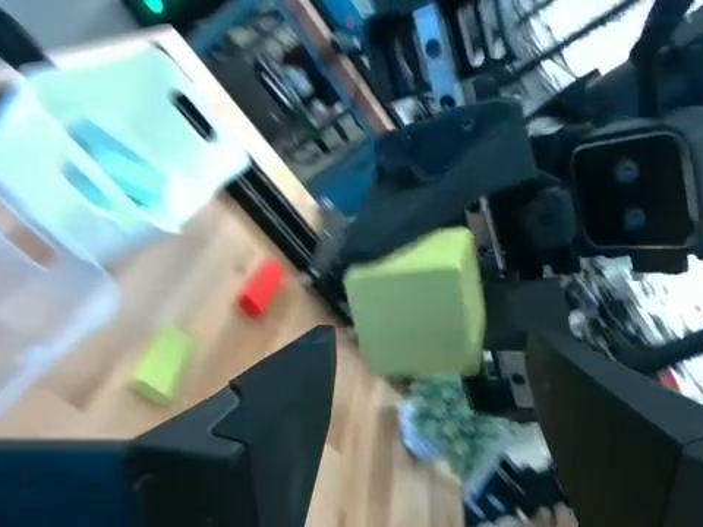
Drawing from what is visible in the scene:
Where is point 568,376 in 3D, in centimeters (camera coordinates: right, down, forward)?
(4.0, 2.1, 8.4)

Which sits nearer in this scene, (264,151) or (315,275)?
(315,275)

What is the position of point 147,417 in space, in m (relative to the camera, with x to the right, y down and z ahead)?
(-0.153, 0.117, 0.372)

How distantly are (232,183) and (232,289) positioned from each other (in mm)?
151

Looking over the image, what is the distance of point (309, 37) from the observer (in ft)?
4.827

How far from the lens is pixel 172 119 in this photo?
1.663ft

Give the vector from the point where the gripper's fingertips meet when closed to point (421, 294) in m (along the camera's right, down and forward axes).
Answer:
(-0.003, -0.012, 0.011)

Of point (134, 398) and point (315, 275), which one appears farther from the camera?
point (315, 275)

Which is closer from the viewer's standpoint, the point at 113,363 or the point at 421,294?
the point at 421,294

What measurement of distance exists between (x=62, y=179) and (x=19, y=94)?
0.190 feet

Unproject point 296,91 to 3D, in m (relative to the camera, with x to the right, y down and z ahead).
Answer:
(-0.323, -1.037, 2.908)

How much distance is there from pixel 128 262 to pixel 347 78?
124.5 cm

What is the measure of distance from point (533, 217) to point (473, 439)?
0.472 m

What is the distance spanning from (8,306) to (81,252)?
0.071m

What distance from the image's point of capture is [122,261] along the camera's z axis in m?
0.423

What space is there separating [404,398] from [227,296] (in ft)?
1.119

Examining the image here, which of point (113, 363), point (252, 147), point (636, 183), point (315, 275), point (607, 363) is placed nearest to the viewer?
point (607, 363)

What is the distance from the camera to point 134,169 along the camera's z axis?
442 millimetres

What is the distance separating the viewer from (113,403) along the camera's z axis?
1.168 ft

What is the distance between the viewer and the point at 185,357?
42.8 cm

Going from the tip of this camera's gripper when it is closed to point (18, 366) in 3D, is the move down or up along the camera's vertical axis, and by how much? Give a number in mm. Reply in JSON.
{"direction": "down", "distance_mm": 46}

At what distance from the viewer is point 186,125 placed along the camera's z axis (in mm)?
509

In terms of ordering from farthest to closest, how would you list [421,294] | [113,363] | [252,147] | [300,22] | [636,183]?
1. [300,22]
2. [252,147]
3. [113,363]
4. [636,183]
5. [421,294]

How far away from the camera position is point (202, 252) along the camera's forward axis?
51.2 cm

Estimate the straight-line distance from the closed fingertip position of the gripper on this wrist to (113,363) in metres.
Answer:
0.334

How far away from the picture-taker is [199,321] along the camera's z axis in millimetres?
462

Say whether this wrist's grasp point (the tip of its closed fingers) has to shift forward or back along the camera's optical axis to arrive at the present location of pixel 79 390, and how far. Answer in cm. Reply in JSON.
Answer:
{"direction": "forward", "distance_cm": 23.3}
